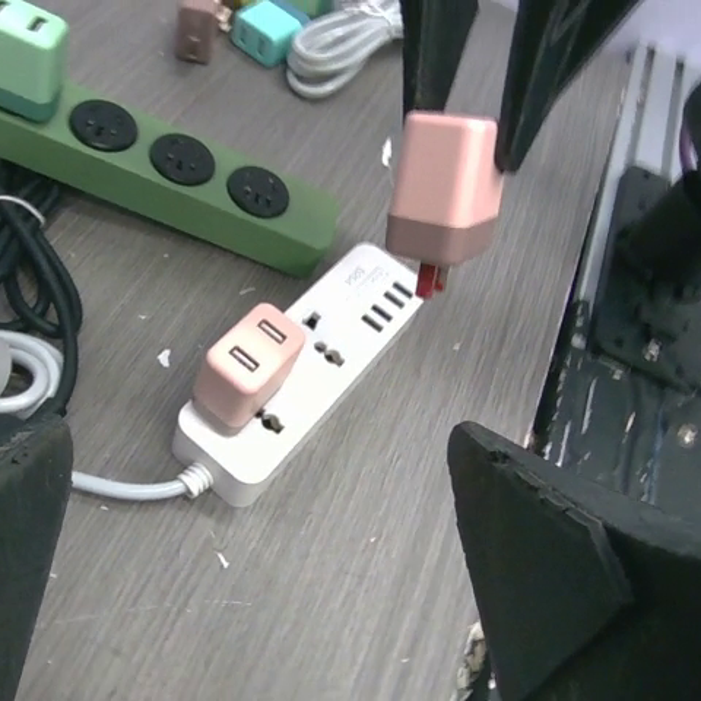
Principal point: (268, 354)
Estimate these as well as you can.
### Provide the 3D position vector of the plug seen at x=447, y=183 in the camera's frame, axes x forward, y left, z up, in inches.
7.6, -2.2, 2.1

